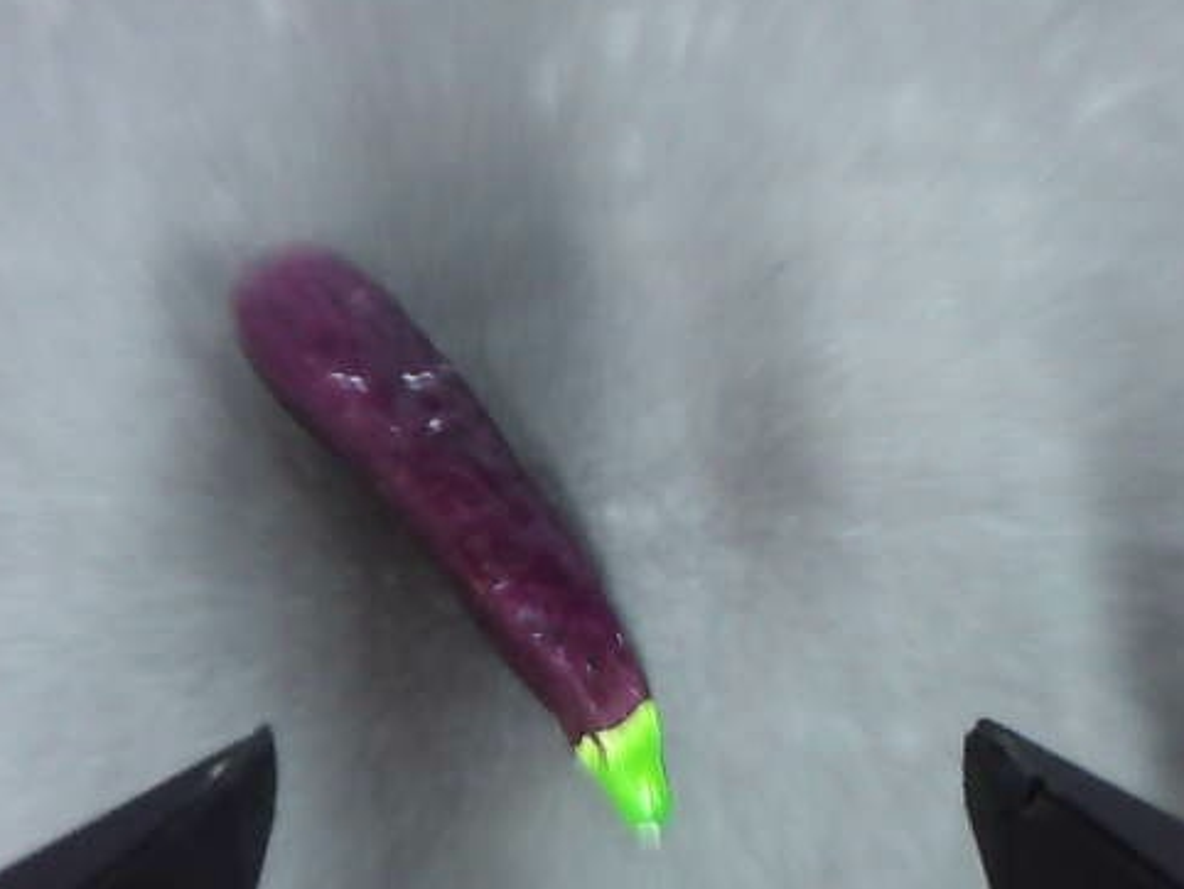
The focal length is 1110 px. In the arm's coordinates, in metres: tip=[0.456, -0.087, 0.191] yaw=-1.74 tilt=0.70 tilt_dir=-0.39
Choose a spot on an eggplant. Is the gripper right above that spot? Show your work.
Eggplant: pixel (337, 349)
Where the gripper would land: (511, 844)
Gap right in the image ~ -0.050 m
Gap up in the image ~ 0.119 m
Image right, in the arm's axes = (cos(yaw), sin(yaw)) = (cos(-1.74), sin(-1.74)) = (-0.168, -0.986)
Image up, in the arm's axes = (-sin(yaw), cos(yaw)) = (0.986, -0.168)
Move = gap right * image right + gap up * image up = -0.050 * (-0.168, -0.986) + 0.119 * (0.986, -0.168) = (0.126, 0.029) m
Goal = tip + move = (0.456, -0.087) + (0.126, 0.029) = (0.582, -0.058) m
Distance to move = sqrt(0.126**2 + 0.029**2) = 0.129 m
Lined up (within 0.02 m)? 0.129 >= 0.02, so no
